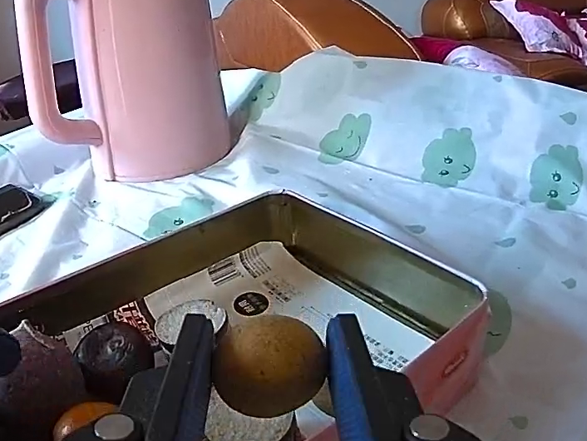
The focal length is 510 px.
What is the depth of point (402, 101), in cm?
44.2
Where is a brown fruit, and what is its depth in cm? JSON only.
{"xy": [270, 366], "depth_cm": 10.8}
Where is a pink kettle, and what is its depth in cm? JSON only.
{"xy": [145, 58], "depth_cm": 41.2}
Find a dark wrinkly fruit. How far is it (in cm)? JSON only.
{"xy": [114, 351], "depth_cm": 21.7}
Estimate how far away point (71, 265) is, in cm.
32.5
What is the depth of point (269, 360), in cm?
10.8
